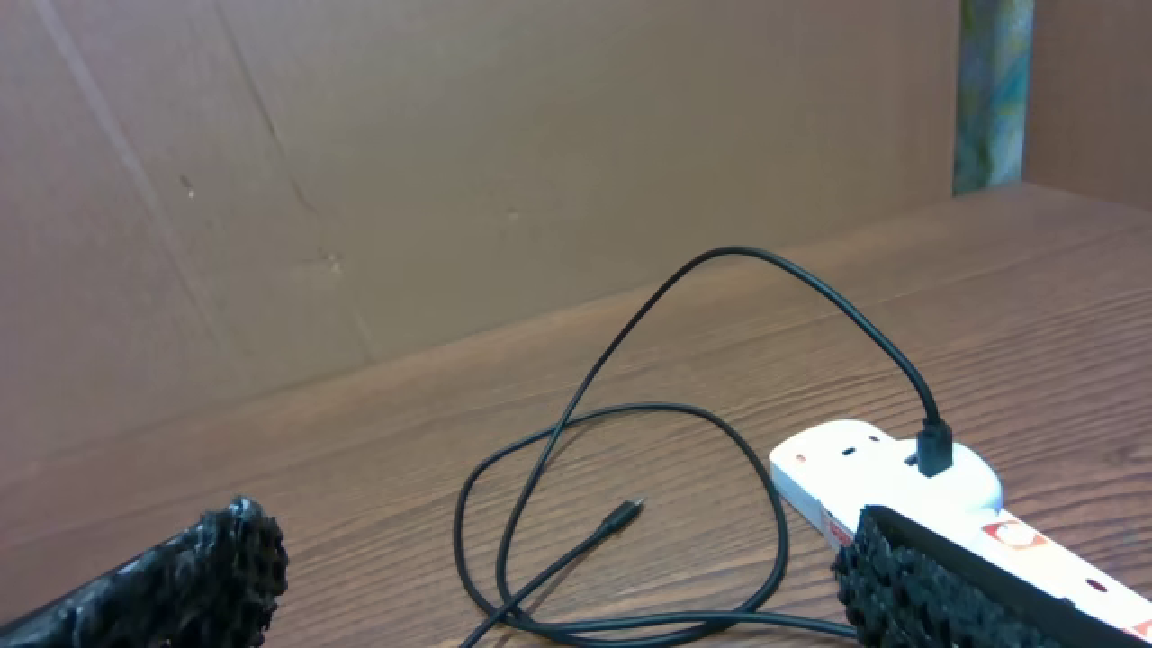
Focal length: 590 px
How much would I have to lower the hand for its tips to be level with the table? ~7.3 inches
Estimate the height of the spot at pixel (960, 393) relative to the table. ~0.0 inches
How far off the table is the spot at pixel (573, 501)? ~0.0 inches
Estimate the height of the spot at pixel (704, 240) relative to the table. ~1.2 inches
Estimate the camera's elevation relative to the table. ~10.0 inches
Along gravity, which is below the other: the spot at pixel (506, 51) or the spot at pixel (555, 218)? The spot at pixel (555, 218)
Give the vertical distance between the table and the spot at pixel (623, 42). ~9.5 inches
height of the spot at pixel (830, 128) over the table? ~4.2 inches
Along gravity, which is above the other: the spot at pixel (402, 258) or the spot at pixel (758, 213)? The spot at pixel (402, 258)
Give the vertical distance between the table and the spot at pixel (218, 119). ~11.1 inches
